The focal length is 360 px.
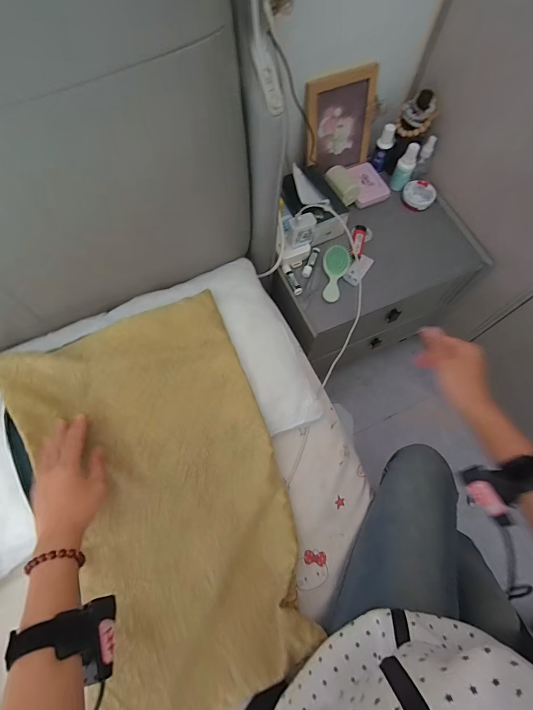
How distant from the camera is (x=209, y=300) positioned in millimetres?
528

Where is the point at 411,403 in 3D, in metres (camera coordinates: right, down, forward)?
(0.432, 0.146, 1.064)

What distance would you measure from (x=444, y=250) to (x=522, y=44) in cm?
37.4

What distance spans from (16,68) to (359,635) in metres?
0.705

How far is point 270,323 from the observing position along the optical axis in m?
0.564

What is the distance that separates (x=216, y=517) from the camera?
529 millimetres

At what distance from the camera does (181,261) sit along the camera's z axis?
60.6cm

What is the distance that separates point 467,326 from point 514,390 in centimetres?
19.7

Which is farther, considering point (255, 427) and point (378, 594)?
point (255, 427)

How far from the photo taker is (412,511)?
49.2cm

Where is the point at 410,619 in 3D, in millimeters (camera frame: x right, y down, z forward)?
(157, 288, 388)

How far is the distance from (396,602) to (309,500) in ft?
0.563

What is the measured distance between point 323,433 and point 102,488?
32.9cm

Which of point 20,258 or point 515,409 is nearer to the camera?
point 20,258

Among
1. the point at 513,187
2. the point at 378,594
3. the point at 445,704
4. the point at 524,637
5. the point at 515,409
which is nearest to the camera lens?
the point at 445,704

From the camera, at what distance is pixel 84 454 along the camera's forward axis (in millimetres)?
460

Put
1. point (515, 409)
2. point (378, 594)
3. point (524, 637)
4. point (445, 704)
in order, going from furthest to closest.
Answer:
point (515, 409) → point (524, 637) → point (378, 594) → point (445, 704)

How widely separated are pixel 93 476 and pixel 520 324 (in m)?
0.887

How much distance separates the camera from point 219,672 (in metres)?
0.462

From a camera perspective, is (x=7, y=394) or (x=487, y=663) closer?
(x=487, y=663)

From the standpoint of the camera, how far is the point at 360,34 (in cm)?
67.0

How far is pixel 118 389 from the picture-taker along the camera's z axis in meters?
0.492

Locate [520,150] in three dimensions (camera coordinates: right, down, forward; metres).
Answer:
(0.495, -0.399, 0.696)
